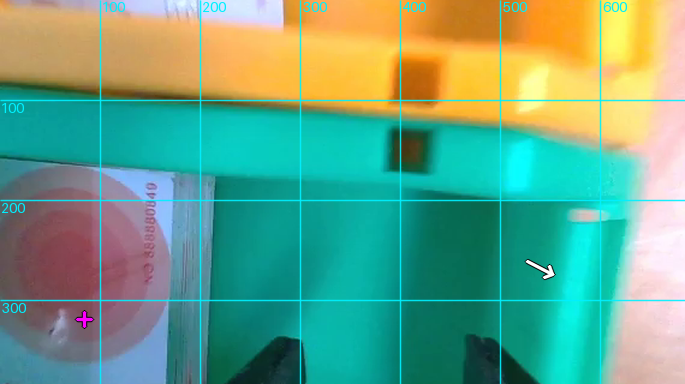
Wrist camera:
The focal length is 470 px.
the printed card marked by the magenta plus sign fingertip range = 3.1 inches
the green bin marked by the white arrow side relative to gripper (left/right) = right
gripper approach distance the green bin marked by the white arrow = 0.5 inches
